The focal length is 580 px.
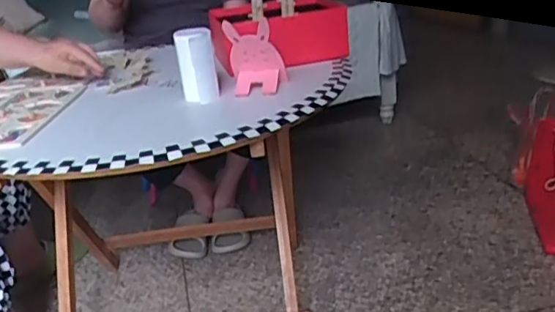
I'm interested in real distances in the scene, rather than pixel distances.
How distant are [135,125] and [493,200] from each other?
4.026 feet

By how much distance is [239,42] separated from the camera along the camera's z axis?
3.351 feet

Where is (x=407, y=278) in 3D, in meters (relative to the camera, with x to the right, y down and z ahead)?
(0.320, 0.302, 1.423)

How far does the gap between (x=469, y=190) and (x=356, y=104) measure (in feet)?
2.820

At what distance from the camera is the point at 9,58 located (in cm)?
121.6

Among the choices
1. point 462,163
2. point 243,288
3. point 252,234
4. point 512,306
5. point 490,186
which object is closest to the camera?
point 512,306

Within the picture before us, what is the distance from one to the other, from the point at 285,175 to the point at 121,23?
2.892 ft

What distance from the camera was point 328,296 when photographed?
1407mm

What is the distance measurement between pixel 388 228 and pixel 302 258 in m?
0.283

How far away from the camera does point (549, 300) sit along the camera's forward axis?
130.8 centimetres

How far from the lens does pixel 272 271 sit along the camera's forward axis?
5.082 feet

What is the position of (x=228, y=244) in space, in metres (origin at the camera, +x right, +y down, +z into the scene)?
(-0.141, 0.252, 1.655)

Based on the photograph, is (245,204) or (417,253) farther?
(245,204)

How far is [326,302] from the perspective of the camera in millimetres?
1386

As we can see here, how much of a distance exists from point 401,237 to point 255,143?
90.6 cm

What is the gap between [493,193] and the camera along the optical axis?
1.852m

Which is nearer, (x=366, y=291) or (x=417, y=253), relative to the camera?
(x=366, y=291)

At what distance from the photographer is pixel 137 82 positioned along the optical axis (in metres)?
1.166

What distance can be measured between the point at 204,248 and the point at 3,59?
72.5 cm

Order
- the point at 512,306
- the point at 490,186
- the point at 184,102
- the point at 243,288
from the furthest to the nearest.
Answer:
the point at 490,186 → the point at 243,288 → the point at 512,306 → the point at 184,102

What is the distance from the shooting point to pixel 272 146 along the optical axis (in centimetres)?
118.1

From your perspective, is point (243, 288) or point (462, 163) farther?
point (462, 163)

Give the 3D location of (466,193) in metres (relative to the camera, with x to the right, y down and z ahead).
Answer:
(0.626, 0.125, 1.920)
